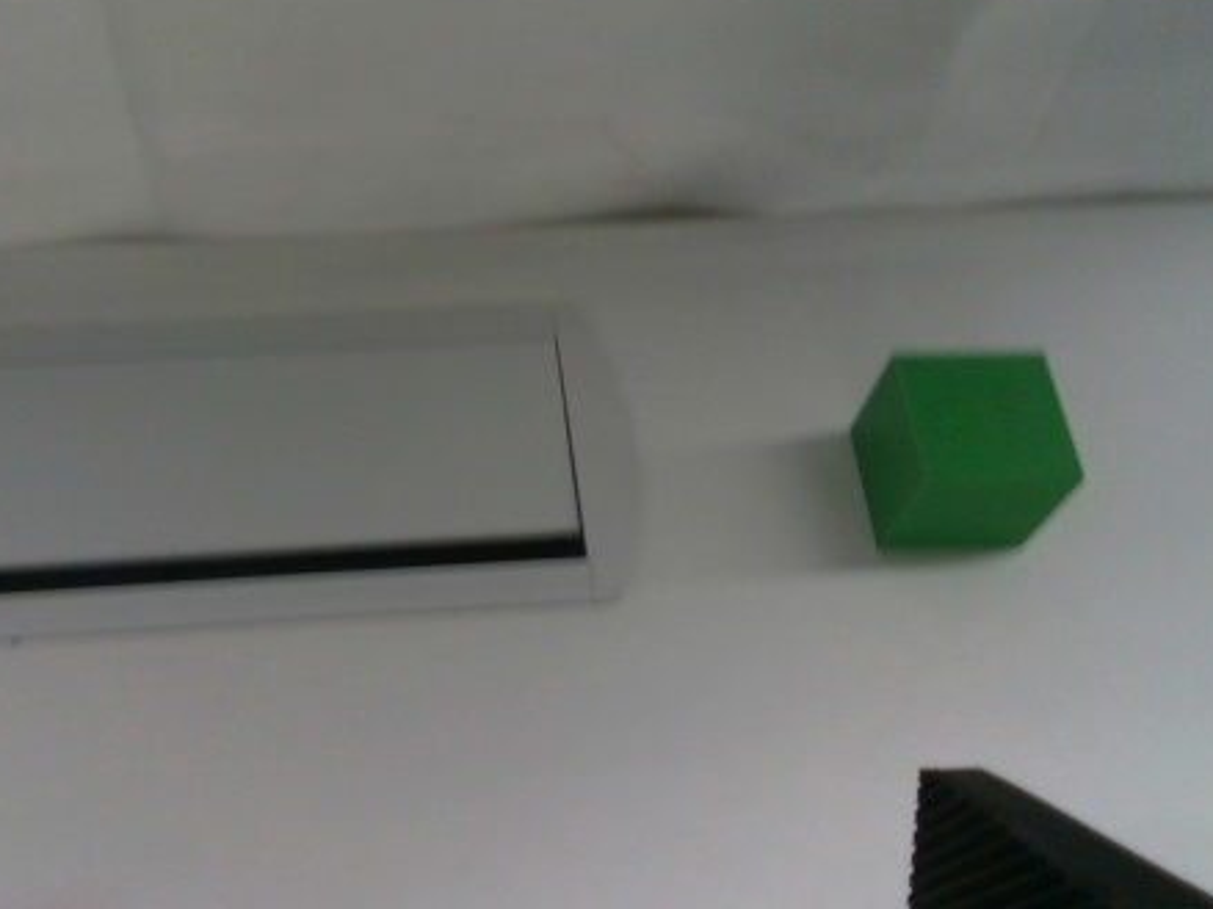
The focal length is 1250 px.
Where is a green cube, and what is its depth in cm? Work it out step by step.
Location: (968, 451)
Opposite edges: (855, 456), (1076, 451)
Span in the image = sqrt((1076 - 855)^2 + (456 - 451)^2) = 221 px
True span ≈ 7.1 cm
Distance = focal length * true span / span in the image = 1250 * 7.1 / 221 = 40.2 cm
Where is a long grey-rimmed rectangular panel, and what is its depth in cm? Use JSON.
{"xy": [122, 479], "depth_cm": 44.5}
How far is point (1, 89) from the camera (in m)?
0.412
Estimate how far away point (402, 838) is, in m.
0.382
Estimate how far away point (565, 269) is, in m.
0.497
